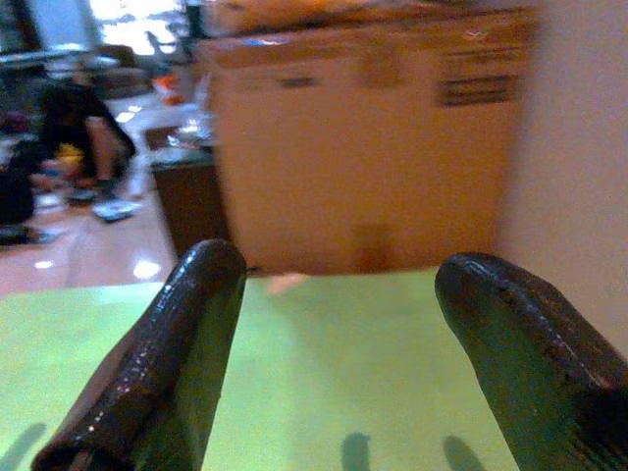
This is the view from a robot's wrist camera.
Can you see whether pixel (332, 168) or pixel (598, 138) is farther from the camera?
pixel (332, 168)
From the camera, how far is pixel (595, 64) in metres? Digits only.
0.308
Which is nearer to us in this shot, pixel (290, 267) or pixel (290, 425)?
pixel (290, 425)
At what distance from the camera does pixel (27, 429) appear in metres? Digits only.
0.303
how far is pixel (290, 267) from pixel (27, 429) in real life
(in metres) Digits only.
0.282
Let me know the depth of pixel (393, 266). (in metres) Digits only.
0.486
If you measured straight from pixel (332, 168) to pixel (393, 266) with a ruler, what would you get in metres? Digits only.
0.148
